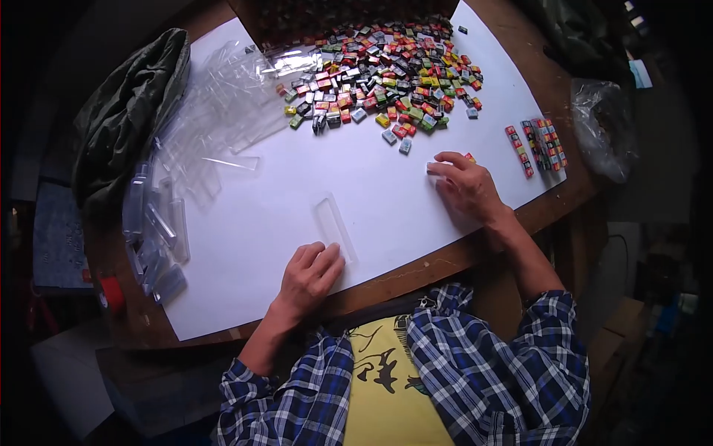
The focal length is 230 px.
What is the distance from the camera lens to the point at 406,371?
218mm

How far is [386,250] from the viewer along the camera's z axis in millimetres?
402

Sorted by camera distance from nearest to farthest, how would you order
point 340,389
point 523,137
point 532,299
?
point 340,389, point 532,299, point 523,137

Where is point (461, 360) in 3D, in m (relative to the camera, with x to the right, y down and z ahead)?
(0.122, 0.157, 0.217)

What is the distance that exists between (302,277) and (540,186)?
542mm

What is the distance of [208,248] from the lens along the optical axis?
393mm

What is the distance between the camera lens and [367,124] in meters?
0.397

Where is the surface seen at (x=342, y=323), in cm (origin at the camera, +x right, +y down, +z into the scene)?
(-2.9, 17.6, 38.9)

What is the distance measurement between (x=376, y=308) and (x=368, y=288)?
0.041 meters

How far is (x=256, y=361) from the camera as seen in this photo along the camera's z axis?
30.8 centimetres

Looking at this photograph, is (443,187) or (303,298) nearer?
(303,298)

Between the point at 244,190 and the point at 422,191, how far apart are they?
1.084ft

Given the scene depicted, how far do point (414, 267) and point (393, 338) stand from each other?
15.0cm

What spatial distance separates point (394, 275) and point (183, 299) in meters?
0.469

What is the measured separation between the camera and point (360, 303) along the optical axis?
403 millimetres

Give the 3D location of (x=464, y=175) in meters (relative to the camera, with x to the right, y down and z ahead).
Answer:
(0.166, -0.080, 0.326)

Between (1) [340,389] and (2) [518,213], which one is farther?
(2) [518,213]

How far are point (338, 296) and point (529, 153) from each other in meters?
0.523

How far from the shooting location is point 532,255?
11.52 inches

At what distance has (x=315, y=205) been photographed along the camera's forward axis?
1.298 ft

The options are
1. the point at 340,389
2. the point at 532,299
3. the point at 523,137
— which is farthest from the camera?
the point at 523,137

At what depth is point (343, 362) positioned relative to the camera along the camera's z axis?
247 mm
